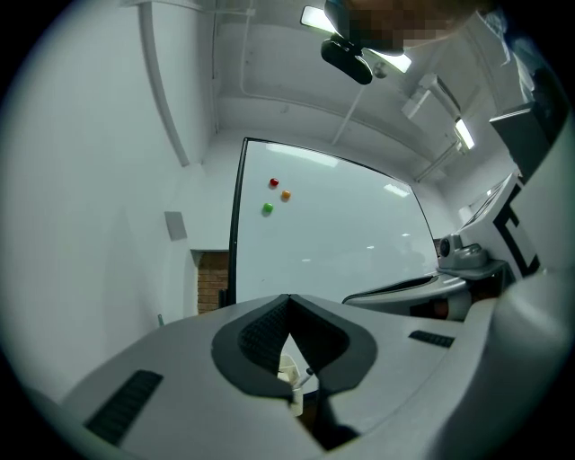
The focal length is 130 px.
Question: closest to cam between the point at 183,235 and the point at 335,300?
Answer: the point at 335,300

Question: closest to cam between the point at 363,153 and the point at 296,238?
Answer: the point at 296,238

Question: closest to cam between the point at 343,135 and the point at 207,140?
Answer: the point at 207,140

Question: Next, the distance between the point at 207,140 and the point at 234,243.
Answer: 1.608m

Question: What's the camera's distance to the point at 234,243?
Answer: 0.329m

